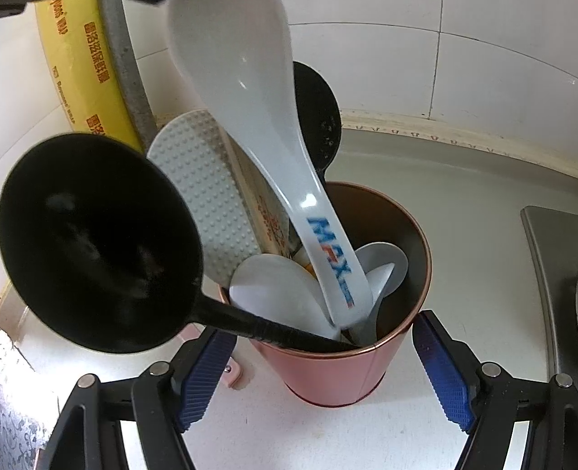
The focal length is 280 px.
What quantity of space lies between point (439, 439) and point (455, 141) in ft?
1.43

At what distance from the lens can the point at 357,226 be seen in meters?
0.17

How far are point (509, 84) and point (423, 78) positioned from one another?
6.63 inches

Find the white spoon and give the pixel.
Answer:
(244, 98)

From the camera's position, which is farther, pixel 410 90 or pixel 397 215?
pixel 410 90

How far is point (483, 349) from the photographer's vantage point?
200 millimetres

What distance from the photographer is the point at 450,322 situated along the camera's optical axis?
22.5 cm

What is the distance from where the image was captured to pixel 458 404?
68mm

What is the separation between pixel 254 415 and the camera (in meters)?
0.21

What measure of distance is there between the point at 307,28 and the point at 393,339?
461 mm

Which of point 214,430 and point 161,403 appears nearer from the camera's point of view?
point 161,403

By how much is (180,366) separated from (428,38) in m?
0.50

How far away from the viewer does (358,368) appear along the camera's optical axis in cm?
11.5

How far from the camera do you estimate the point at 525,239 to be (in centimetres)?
25.9

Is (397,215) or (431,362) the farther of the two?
(397,215)

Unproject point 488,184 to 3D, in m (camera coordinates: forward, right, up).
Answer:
(0.325, 0.285, 0.074)

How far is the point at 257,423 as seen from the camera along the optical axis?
0.20m

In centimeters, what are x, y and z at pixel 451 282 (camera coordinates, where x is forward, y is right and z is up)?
(25.0, 16.6, -5.0)
